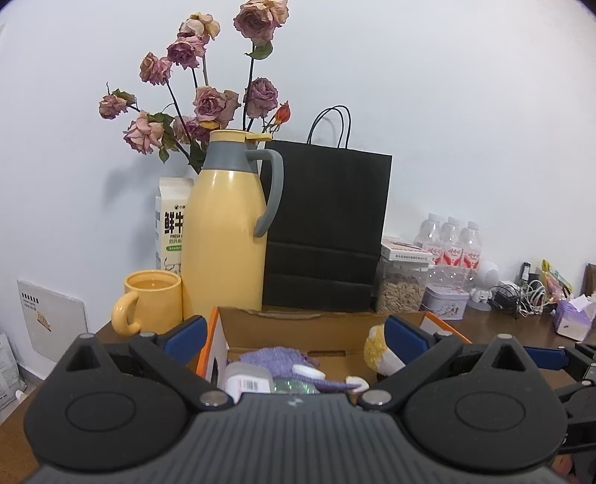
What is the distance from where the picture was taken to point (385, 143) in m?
0.604

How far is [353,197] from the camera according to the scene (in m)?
0.521

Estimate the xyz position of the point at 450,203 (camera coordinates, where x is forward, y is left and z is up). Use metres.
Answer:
(0.634, -0.398, 0.116)

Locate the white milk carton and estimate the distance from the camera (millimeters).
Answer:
(171, 223), 462 millimeters

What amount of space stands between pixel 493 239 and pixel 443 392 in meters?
0.800

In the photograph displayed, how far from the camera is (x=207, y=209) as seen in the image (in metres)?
0.379

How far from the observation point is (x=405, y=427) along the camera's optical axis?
0.049 metres

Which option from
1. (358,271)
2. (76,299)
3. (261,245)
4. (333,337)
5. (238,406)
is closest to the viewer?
(238,406)

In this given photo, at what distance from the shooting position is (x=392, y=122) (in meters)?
0.593

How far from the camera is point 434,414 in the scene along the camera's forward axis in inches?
1.93

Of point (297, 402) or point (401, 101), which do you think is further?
point (401, 101)

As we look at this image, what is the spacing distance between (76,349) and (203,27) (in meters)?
0.518

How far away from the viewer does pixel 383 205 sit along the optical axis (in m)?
0.515

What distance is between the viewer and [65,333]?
0.696m

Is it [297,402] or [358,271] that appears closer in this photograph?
[297,402]

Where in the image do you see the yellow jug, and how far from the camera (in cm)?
(223, 231), 38.3 cm

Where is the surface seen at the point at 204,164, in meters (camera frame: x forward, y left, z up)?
(0.394, 0.139, 0.128)

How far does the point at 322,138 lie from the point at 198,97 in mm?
308

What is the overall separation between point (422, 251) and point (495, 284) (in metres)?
0.321
